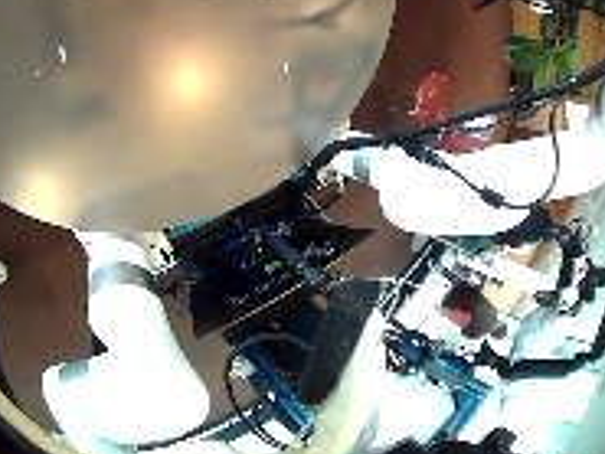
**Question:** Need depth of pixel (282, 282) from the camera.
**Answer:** 0.458m

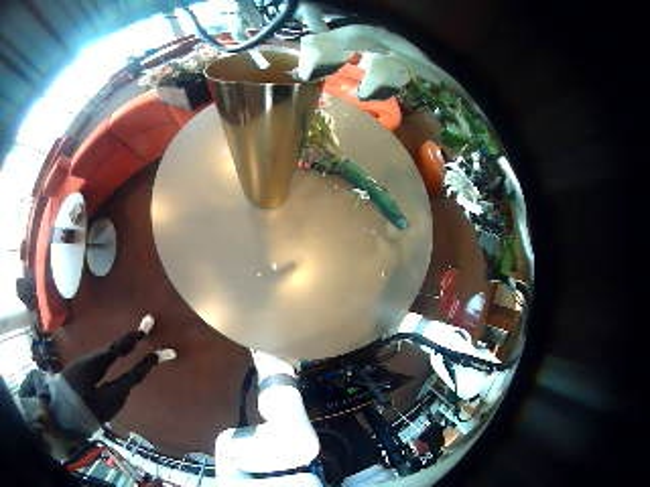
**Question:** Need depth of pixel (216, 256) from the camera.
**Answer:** 0.334m

